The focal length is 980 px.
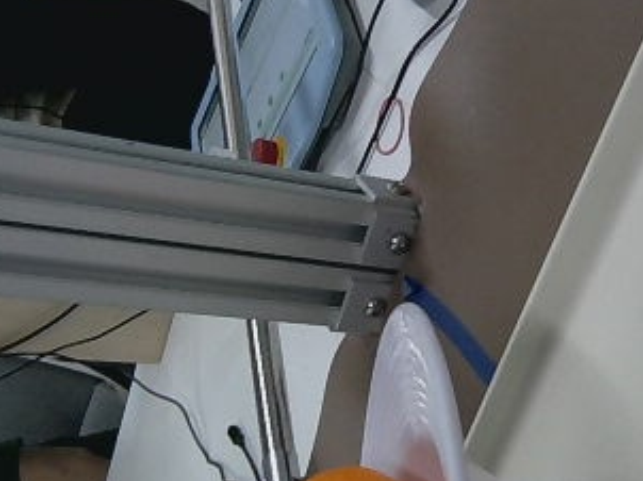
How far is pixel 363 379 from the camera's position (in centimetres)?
45.9

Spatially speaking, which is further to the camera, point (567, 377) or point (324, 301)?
point (324, 301)

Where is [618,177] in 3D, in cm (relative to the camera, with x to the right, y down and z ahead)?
(9.5, -2.0, 30.9)

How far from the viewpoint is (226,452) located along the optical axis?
3.017 ft

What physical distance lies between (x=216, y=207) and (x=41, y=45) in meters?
1.176

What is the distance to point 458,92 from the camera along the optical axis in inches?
16.26

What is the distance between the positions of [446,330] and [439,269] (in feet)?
0.088

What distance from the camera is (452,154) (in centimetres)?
41.2

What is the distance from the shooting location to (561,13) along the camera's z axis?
357 mm

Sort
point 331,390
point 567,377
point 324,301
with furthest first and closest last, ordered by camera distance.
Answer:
point 331,390 → point 324,301 → point 567,377

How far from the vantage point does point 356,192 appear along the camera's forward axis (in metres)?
0.426

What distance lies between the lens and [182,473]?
103.9 centimetres

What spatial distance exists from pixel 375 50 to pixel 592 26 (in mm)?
386

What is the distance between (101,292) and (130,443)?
0.910 m

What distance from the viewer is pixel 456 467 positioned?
0.605 ft

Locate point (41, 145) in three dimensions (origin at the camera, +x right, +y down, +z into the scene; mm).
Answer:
(-102, -34, 367)

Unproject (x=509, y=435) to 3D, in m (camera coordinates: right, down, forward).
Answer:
(0.068, 0.070, 0.348)

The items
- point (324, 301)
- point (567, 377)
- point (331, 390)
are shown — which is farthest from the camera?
point (331, 390)

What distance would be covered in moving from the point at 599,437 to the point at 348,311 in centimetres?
15.1

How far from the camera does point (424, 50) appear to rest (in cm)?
65.0

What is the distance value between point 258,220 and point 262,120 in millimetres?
449
